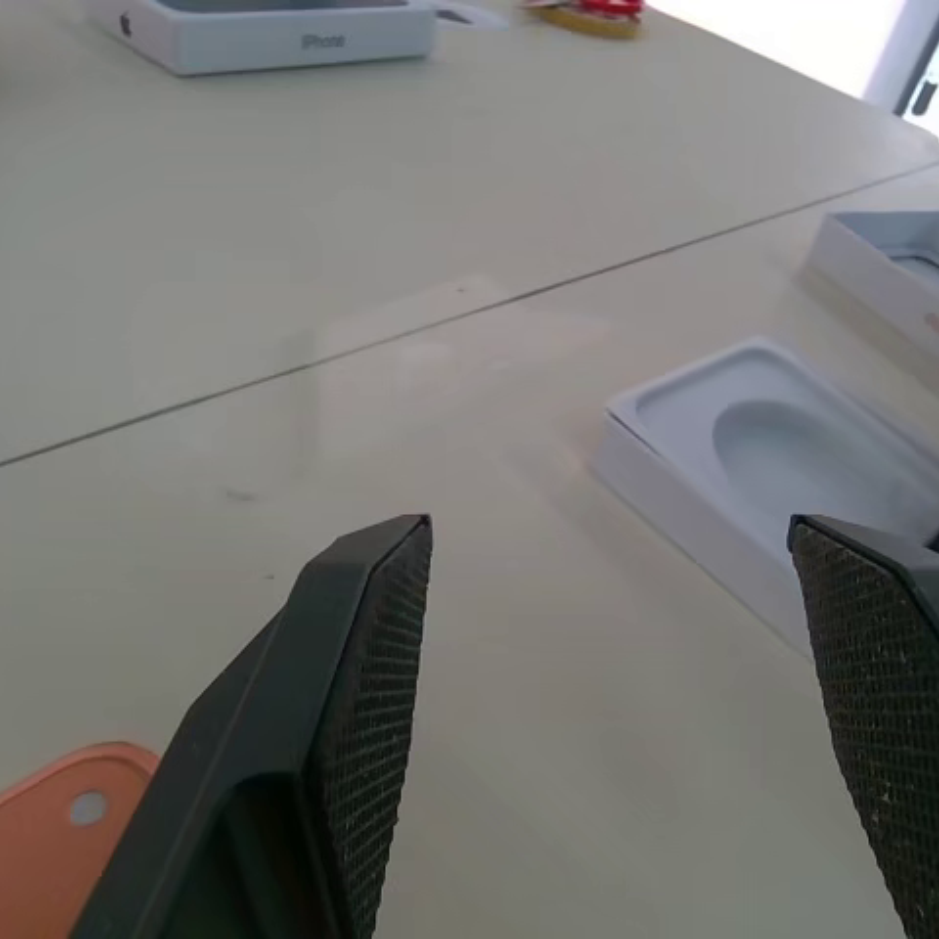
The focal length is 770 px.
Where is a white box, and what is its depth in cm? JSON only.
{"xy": [194, 38], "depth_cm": 39.4}
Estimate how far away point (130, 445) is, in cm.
21.3
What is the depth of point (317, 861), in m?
0.061
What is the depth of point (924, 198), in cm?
55.2
